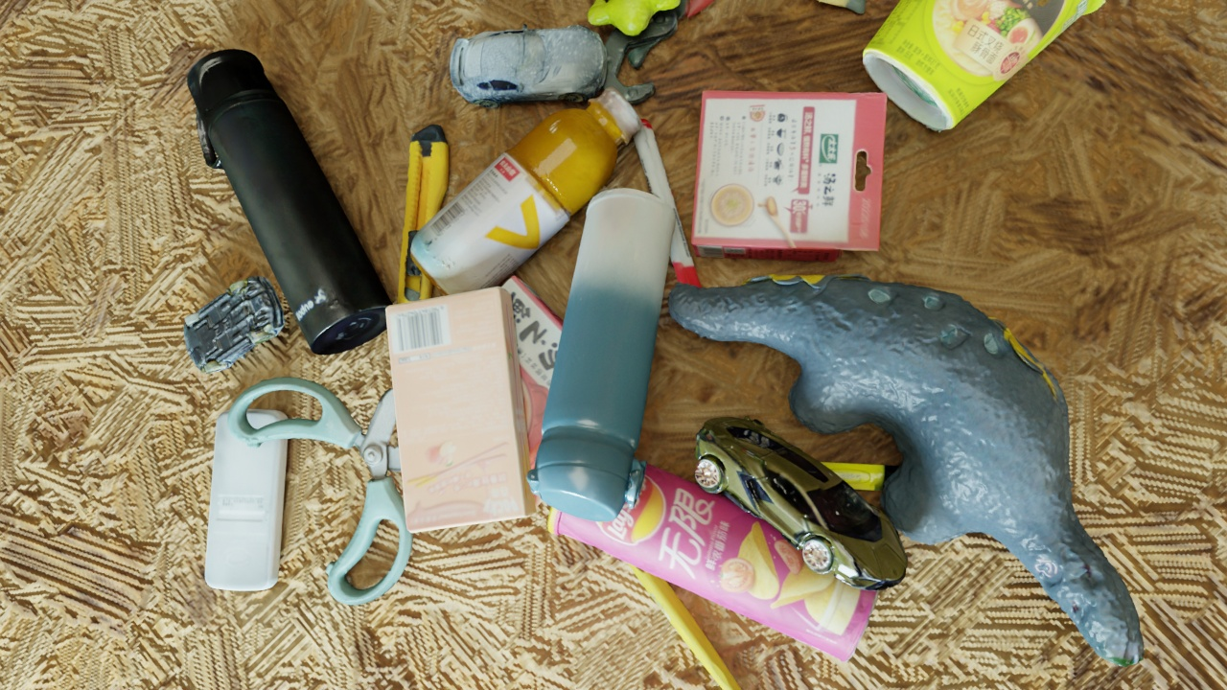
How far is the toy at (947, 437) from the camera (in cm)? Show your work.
Opposite edges: (738, 284), (1139, 662)
Real size parallel to the image plane ≈ 35.1 cm
Size in pixels = √((1139 - 738)² + (662 - 284)²) = 551 px
Focal length ≈ 880 px
Depth = focal length · real size / size in pixels = 880 · 35.1 / 551 = 56.1 cm
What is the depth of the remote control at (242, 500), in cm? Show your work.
Opposite edges: (253, 410), (240, 591)
Real size parallel to the image plane ≈ 13.8 cm
Size in pixels = √((253 - 240)² + (591 - 410)²) = 181 px
Depth = focal length · real size / size in pixels = 880 · 13.8 / 181 = 67.1 cm
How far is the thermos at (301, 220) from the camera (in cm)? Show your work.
Opposite edges: (203, 57), (363, 344)
Real size parallel to the image plane ≈ 25.4 cm
Size in pixels = √((363 - 203)² + (344 - 57)²) = 329 px
Depth = focal length · real size / size in pixels = 880 · 25.4 / 329 = 67.9 cm
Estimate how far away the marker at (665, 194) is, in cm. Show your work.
Opposite edges: (642, 119), (694, 286)
Real size parallel to the image plane ≈ 12.8 cm
Size in pixels = √((694 - 642)² + (286 - 119)²) = 175 px
Depth = focal length · real size / size in pixels = 880 · 12.8 / 175 = 64.4 cm
